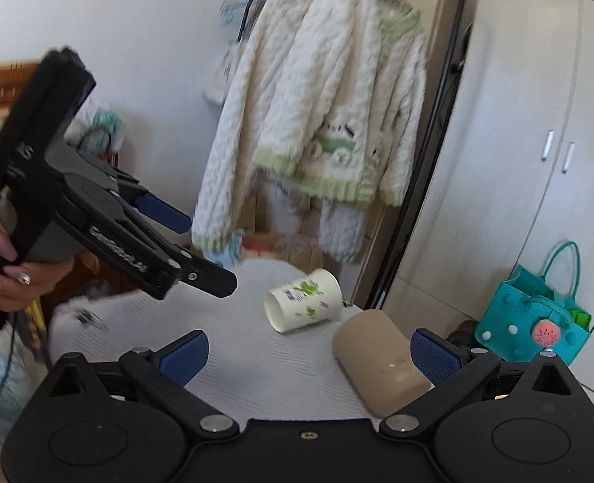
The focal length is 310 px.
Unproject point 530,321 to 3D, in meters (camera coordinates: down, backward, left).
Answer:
(0.185, -0.591, -0.569)

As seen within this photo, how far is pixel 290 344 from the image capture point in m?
0.36

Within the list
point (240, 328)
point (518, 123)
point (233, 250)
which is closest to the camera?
point (240, 328)

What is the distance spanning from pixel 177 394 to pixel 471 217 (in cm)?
95.9

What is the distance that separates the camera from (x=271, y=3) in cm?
75.4

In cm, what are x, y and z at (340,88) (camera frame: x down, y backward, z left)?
(-37.0, -69.2, -10.1)

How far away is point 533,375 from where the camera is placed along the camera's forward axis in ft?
0.20

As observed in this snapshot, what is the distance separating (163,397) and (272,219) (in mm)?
1503

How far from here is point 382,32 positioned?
2.245 feet

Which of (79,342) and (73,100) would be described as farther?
(79,342)

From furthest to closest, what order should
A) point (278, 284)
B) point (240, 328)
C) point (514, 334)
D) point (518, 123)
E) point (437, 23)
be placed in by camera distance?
point (437, 23)
point (518, 123)
point (514, 334)
point (278, 284)
point (240, 328)

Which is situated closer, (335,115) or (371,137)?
(335,115)

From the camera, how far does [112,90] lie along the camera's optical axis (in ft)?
3.25

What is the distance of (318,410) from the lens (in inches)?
11.07

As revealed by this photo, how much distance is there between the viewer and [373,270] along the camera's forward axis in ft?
4.24

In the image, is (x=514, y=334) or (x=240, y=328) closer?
(x=240, y=328)

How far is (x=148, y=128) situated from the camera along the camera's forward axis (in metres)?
1.19

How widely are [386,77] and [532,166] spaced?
0.48 meters

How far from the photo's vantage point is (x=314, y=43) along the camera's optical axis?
0.61m

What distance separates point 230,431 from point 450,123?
3.256ft

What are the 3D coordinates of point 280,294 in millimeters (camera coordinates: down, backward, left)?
(62, -366, 19)

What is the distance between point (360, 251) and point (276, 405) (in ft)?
3.29

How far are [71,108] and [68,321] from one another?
0.26m
